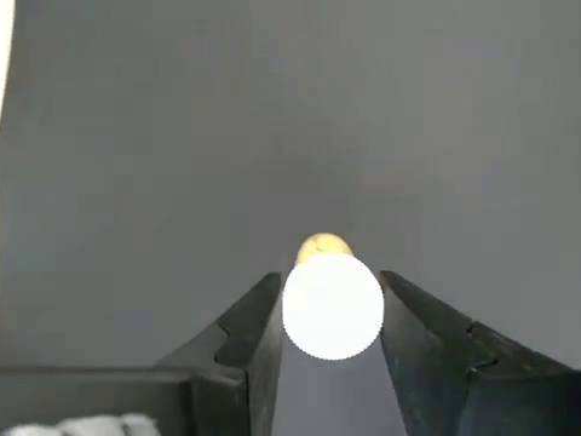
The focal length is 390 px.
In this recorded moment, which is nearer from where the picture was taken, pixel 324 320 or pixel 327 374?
pixel 324 320

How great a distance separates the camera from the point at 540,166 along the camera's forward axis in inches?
8.58

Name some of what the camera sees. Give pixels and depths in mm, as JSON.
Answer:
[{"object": "yellow bottle", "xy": [333, 303], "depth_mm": 102}]

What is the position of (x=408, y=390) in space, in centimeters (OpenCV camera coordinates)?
(2.4, 3.6, 8.1)

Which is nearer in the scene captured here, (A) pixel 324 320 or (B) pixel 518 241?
(A) pixel 324 320

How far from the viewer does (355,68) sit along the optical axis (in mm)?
215

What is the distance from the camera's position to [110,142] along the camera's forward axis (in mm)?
227

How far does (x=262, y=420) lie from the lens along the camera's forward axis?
0.071 meters

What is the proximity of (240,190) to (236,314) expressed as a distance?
15.6cm

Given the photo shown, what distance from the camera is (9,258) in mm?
241

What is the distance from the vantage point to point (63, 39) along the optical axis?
0.219 metres

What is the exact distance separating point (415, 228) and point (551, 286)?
8.7 cm

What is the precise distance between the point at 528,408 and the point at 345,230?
184mm

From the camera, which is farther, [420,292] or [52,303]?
[52,303]

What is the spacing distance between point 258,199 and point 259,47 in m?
0.084

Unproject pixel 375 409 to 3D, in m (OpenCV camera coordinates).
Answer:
(0.053, 0.121, 0.244)

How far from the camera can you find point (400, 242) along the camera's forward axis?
22.8 centimetres

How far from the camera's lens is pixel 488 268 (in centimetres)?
22.8
